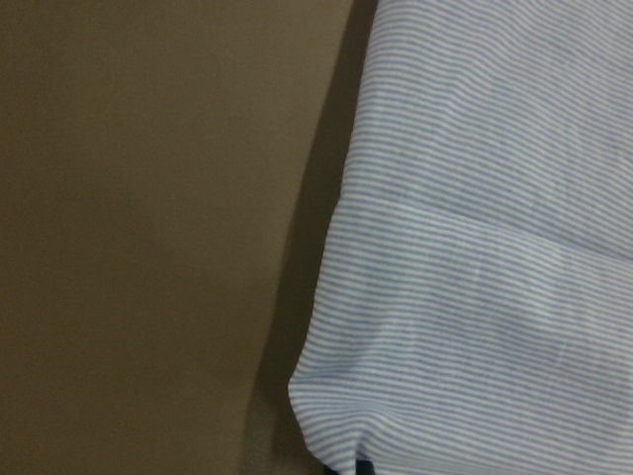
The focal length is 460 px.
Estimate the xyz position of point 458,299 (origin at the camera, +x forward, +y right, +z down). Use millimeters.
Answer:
(171, 53, 22)

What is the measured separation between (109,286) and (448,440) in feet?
0.430

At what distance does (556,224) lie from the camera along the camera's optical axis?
0.185 meters

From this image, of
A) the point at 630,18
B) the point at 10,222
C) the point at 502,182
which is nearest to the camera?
the point at 10,222

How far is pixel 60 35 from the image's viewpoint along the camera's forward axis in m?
0.156

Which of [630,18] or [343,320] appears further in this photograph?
[630,18]

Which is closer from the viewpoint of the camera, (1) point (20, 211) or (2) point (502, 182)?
(1) point (20, 211)

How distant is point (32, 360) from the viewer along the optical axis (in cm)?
15.2

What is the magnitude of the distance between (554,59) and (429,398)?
0.486 feet

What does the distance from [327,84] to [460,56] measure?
5.2cm

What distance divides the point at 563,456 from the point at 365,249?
112 millimetres

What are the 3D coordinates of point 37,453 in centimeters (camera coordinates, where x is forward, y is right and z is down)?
(15.3, -9.3, 7.1)

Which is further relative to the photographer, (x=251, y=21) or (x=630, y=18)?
(x=630, y=18)

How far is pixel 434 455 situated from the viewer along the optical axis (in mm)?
163

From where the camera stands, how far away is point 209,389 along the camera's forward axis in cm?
16.6

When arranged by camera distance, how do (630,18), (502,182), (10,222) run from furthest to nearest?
(630,18) > (502,182) > (10,222)

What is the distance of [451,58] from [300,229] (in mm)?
87

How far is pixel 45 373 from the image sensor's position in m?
0.153

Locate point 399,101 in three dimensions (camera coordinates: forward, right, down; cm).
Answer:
(16.7, 3.0, -5.0)

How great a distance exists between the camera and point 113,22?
0.159 m

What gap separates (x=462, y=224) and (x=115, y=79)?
135mm

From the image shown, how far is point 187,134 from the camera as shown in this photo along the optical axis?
0.541ft

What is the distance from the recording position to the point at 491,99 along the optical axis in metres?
0.181
